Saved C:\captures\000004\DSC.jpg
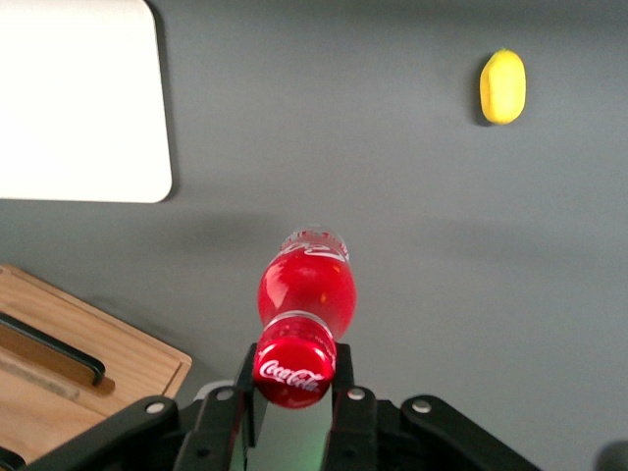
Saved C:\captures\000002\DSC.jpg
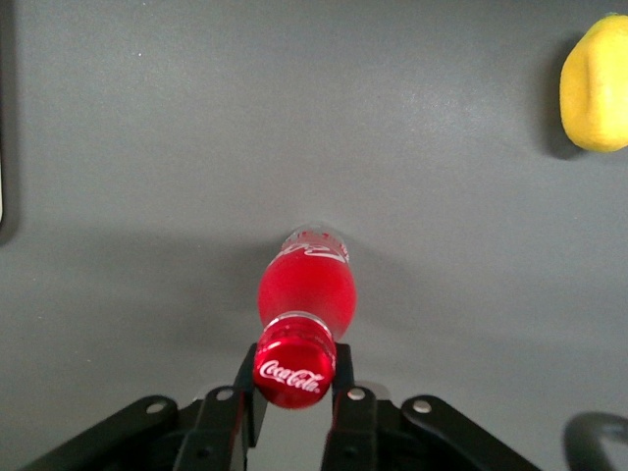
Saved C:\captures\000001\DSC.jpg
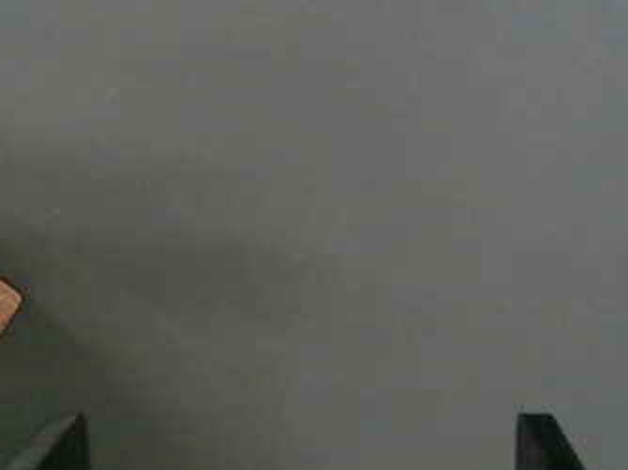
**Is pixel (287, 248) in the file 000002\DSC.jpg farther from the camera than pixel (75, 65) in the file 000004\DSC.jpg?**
nope

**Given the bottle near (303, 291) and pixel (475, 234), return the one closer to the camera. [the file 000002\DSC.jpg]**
bottle near (303, 291)

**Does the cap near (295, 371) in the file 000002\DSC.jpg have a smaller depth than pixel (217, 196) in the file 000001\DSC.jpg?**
yep

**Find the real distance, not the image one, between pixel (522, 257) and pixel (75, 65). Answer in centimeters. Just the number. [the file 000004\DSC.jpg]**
67.9

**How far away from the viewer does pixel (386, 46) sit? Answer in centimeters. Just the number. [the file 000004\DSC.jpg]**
47.4

